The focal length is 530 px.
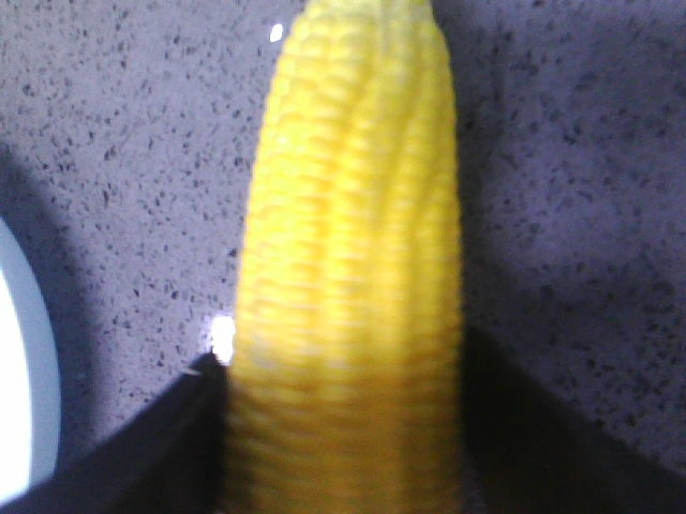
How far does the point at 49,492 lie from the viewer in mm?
68

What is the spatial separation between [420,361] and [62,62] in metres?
0.146

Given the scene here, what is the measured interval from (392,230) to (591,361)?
0.065m

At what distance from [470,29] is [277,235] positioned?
0.254ft

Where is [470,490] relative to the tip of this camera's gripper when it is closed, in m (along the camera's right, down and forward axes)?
(0.029, 0.029, 0.014)

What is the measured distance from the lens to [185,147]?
0.508ft

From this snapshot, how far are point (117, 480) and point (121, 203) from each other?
0.101 meters

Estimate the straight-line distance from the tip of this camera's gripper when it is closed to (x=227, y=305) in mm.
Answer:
51

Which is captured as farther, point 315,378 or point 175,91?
point 175,91

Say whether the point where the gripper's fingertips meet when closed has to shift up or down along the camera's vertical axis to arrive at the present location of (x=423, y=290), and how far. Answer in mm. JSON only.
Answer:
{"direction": "up", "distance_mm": 23}

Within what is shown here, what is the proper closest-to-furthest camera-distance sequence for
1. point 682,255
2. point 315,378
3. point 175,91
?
point 315,378, point 682,255, point 175,91

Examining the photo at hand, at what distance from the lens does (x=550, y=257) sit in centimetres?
12.9

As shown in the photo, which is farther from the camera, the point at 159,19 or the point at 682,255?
the point at 159,19

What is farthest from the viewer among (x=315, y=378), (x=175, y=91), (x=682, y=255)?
(x=175, y=91)

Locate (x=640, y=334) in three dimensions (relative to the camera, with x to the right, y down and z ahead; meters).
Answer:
(0.070, 0.021, 0.123)

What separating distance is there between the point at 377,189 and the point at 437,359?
3.3 centimetres

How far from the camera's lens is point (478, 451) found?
108 millimetres

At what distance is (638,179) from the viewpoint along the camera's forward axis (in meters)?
0.124

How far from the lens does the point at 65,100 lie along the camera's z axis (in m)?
0.166

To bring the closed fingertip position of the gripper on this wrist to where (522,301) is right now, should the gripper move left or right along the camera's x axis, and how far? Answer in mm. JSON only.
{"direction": "right", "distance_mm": 42}

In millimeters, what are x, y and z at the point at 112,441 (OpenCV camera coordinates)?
(-35, 30, 81)

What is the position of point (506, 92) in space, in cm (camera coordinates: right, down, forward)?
(4.2, -3.8, 13.2)

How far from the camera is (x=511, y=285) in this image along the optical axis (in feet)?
0.429

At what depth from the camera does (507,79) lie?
5.20 inches

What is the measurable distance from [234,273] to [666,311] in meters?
0.109

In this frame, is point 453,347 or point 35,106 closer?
point 453,347

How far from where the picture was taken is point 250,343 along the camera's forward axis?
9.7 cm
